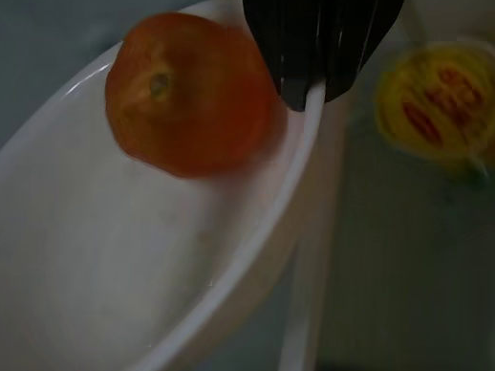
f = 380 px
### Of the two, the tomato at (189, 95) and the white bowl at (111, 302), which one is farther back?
the white bowl

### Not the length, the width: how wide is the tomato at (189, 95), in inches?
2.3 in

